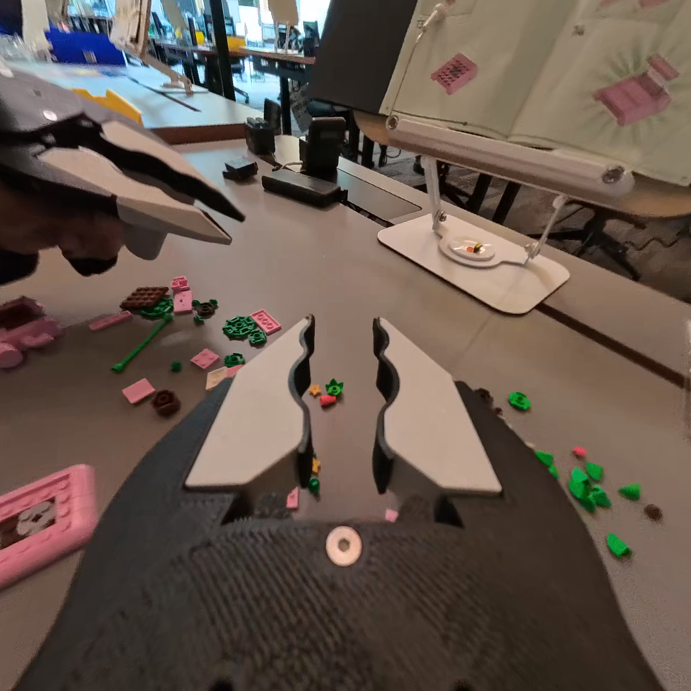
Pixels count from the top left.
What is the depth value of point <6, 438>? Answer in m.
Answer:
I'd say 0.188 meters.
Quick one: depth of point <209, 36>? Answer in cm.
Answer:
357.0 centimeters, roughly.
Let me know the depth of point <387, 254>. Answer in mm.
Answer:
Approximately 388 millimeters.
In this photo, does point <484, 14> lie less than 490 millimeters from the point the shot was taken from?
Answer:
Yes
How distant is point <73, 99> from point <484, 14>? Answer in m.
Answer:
0.315 meters
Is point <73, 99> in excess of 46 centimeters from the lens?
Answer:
No
